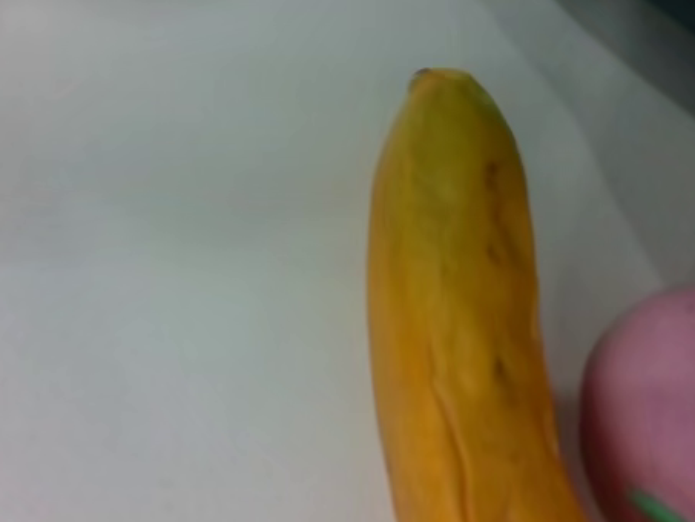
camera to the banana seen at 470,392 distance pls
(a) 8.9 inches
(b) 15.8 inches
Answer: a
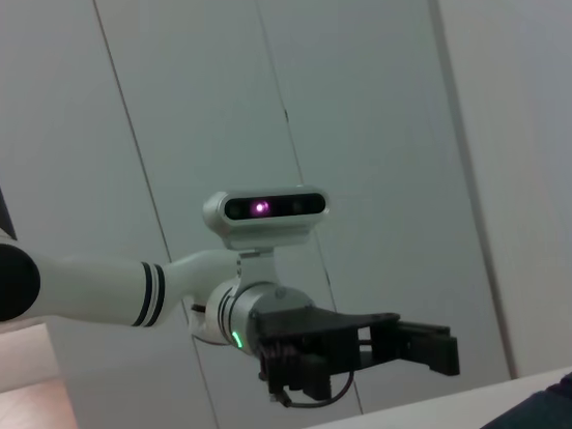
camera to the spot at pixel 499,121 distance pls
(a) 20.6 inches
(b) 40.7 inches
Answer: b
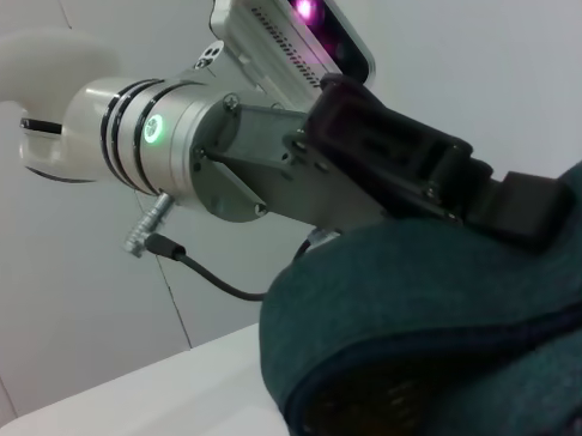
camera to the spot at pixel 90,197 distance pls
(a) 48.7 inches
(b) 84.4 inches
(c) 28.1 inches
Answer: a
